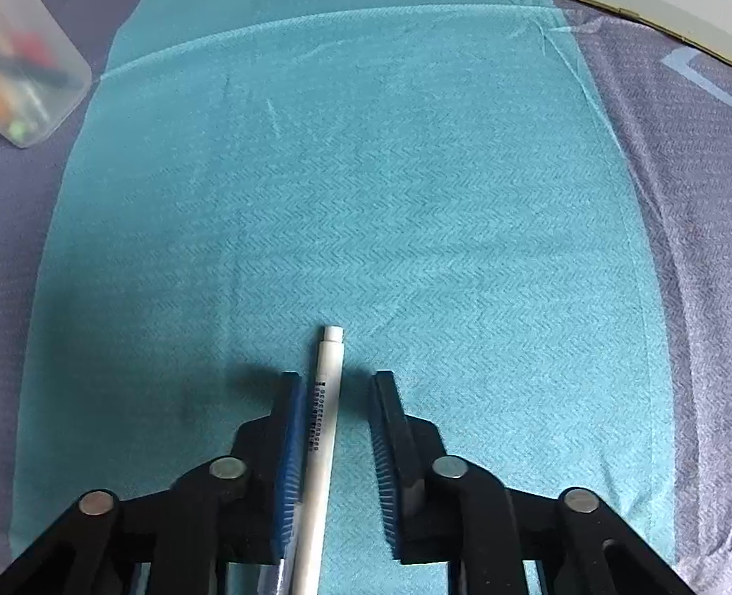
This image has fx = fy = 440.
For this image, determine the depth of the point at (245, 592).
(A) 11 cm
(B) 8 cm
(A)

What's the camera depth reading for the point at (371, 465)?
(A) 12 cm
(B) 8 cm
(A)

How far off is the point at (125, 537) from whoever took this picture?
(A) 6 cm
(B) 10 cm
(A)

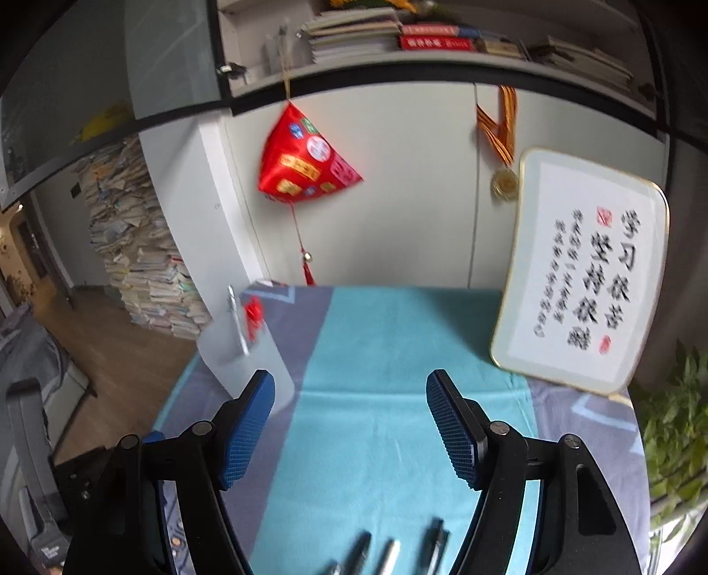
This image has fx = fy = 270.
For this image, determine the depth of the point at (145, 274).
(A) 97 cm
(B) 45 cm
(A)

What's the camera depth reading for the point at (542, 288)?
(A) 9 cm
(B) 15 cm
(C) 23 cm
(C)

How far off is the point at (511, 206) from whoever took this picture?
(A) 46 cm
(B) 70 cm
(A)

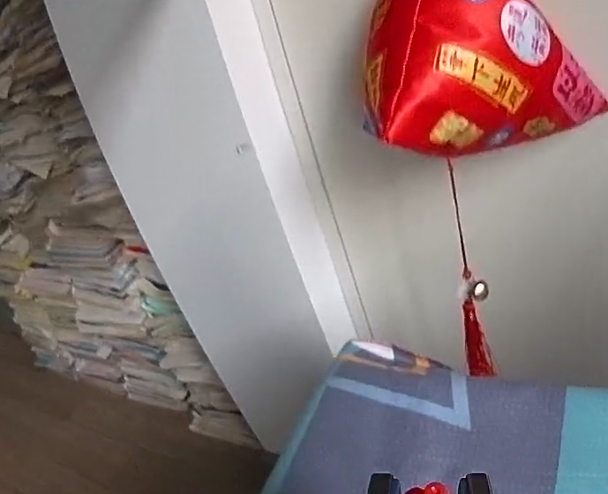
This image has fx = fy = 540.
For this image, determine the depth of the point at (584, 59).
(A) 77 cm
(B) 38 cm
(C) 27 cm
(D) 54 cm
(B)

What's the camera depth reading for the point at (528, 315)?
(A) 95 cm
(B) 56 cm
(B)

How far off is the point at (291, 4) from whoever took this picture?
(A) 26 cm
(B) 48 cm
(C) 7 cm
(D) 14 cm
(B)

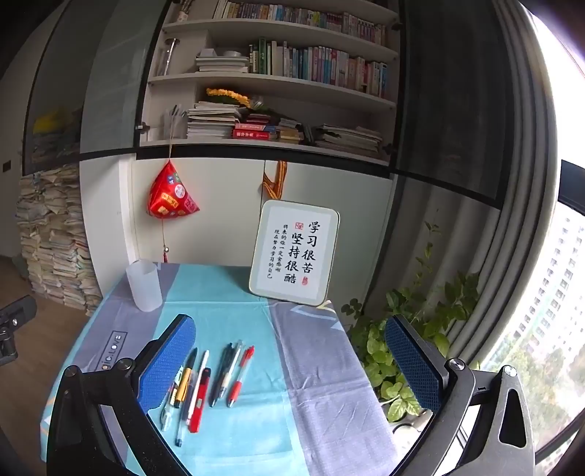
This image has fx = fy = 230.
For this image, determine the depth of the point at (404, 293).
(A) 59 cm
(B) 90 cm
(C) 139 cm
(A)

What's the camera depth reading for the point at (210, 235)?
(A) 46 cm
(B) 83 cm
(B)

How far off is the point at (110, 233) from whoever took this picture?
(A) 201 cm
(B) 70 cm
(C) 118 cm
(B)

